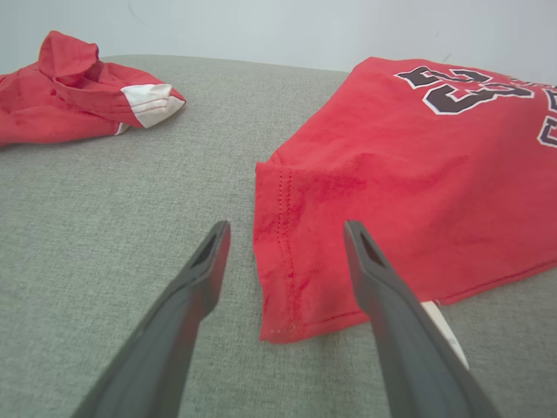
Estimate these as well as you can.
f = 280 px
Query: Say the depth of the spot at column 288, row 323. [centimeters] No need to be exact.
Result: Roughly 13 cm
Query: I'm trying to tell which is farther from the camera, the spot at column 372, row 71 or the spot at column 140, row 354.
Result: The spot at column 372, row 71
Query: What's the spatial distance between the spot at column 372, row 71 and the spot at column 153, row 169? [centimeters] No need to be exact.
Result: Roughly 21 cm
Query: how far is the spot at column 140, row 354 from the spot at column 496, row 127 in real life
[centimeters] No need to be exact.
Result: Roughly 24 cm
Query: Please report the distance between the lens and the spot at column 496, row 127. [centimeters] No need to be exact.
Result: Roughly 19 cm
